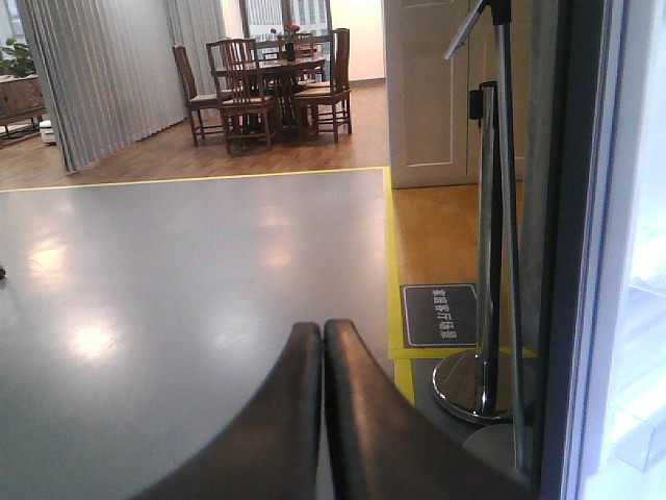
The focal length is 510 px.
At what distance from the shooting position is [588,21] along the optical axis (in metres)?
0.51

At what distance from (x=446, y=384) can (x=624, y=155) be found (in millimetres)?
897

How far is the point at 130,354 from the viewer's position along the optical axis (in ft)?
5.79

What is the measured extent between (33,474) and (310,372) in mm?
1505

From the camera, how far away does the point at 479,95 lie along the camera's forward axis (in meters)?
1.17

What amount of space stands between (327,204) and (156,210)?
1.13m

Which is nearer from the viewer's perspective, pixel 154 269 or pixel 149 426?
pixel 149 426

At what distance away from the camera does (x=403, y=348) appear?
5.267ft

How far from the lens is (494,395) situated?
1.22 metres

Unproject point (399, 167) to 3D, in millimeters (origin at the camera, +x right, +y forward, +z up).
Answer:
(506, 3197, 370)

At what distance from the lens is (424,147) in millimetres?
3127

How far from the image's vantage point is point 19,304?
2.26 meters

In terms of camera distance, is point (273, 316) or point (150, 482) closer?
point (150, 482)

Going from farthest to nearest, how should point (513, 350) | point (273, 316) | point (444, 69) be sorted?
point (444, 69), point (273, 316), point (513, 350)

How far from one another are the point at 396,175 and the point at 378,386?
10.462ft

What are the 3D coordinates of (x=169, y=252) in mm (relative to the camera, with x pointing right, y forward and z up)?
(-757, 2608, -133)

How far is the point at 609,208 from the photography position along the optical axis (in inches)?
21.75

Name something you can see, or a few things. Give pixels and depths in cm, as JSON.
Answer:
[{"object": "chrome stanchion post", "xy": [487, 261], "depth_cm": 128.2}]
